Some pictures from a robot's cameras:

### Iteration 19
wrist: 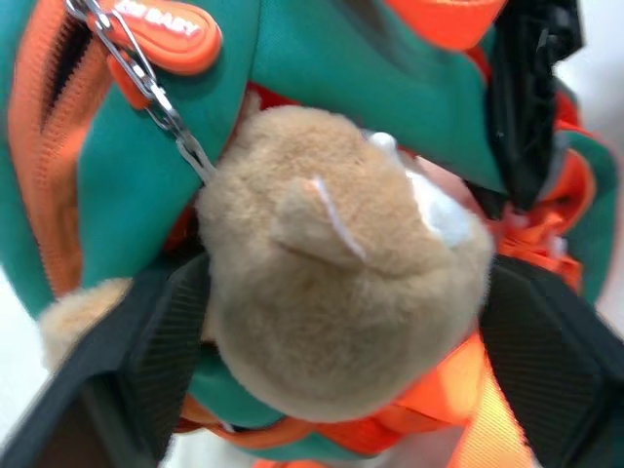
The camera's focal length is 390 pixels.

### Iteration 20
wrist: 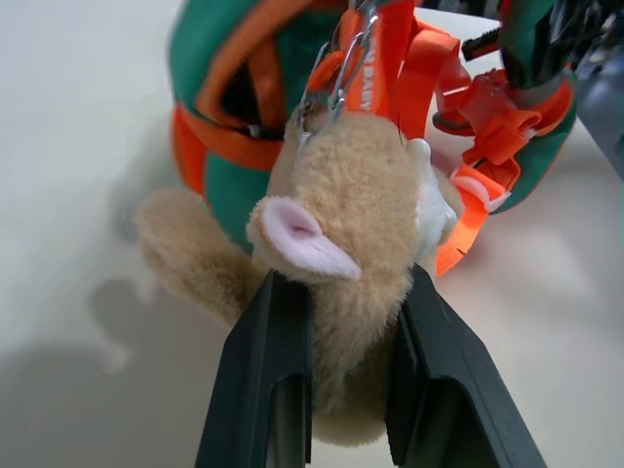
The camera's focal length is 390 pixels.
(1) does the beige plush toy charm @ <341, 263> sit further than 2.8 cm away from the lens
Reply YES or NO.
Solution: YES.
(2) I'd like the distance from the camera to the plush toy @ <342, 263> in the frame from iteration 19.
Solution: 7.4 cm.
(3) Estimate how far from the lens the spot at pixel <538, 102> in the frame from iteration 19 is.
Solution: 12.2 cm.
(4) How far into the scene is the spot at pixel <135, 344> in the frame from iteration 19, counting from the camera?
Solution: 6.2 cm.
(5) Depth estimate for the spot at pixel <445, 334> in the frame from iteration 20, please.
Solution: 6.4 cm.
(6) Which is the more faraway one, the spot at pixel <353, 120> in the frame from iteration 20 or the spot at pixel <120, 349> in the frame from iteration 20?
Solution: The spot at pixel <120, 349> in the frame from iteration 20.
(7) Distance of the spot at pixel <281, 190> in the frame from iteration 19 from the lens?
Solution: 7.7 cm.
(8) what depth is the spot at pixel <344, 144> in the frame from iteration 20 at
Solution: 8.2 cm.
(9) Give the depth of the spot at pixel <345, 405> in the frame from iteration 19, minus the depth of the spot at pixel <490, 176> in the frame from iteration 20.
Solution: -14.8 cm.
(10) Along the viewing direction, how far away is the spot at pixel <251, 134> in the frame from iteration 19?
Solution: 8.2 cm.
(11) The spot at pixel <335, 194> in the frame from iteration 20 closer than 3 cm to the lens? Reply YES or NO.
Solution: NO.
